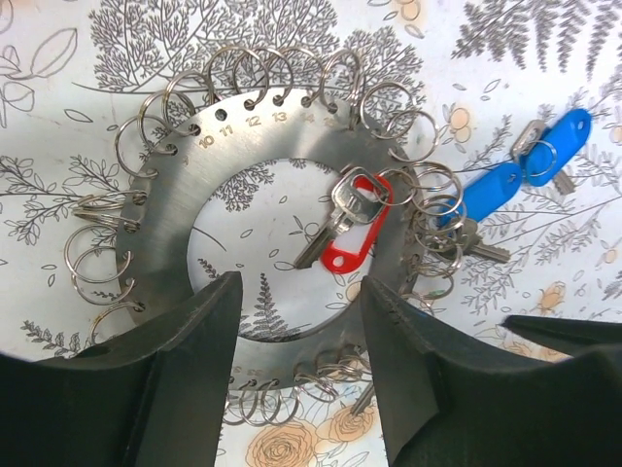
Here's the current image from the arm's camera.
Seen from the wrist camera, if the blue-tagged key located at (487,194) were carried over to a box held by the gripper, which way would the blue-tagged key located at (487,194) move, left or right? left
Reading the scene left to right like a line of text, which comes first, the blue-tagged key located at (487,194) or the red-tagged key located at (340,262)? the red-tagged key
